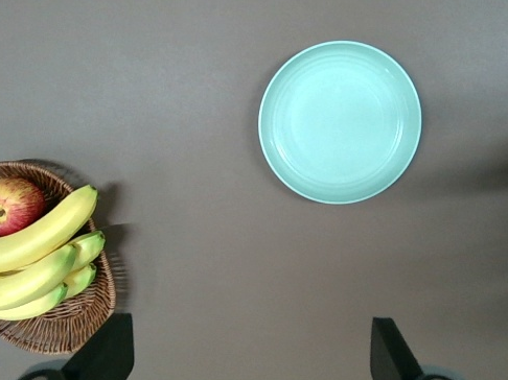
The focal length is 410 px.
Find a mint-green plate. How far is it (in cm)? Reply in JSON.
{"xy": [341, 112], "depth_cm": 51.0}
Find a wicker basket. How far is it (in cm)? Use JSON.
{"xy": [60, 331], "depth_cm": 58.0}
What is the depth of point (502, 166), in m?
0.524
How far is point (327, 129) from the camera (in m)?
0.515
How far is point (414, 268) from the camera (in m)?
0.558
